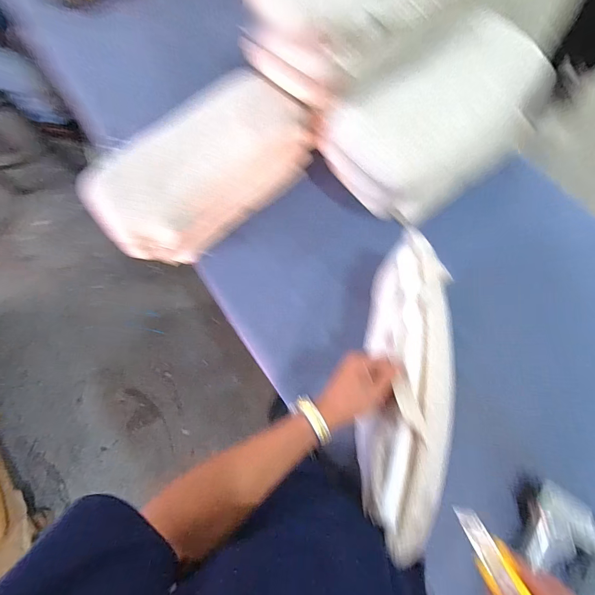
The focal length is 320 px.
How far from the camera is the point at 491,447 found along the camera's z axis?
0.628 metres

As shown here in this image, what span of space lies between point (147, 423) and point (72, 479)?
0.337 metres

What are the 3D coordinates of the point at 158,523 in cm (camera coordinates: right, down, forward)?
(-12.4, 20.2, 29.0)

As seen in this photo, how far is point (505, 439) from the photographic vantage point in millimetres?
629

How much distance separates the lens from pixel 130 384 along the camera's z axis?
138.8 centimetres

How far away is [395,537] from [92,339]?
1519 millimetres

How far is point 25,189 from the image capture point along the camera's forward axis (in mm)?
1798

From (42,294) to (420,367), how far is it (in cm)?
175.8

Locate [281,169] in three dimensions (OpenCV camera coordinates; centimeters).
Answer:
(-3.5, -27.2, 69.1)

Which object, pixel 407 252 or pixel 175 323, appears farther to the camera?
pixel 175 323

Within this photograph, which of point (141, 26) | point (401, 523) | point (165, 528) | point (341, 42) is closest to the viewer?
point (165, 528)

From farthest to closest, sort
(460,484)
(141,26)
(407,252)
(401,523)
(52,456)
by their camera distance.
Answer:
(52,456)
(141,26)
(460,484)
(407,252)
(401,523)

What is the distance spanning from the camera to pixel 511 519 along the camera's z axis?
0.543 meters

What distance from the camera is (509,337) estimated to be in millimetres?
708

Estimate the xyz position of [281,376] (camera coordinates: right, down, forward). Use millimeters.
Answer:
(-32, 152, 622)

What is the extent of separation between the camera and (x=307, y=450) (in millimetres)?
392

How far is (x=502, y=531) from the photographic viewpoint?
540 millimetres

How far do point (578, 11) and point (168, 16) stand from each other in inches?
62.06

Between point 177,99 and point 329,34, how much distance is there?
0.587m

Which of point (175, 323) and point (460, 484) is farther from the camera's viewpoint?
point (175, 323)

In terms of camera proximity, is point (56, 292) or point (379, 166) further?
point (56, 292)

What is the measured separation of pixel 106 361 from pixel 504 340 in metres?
1.512

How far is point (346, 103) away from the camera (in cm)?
57.4
